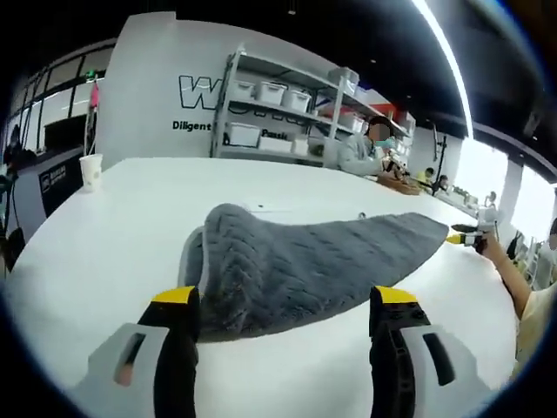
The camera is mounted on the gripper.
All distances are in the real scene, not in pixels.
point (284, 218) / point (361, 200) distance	0.36 metres
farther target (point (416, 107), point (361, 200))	point (416, 107)
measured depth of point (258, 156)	2.61 metres
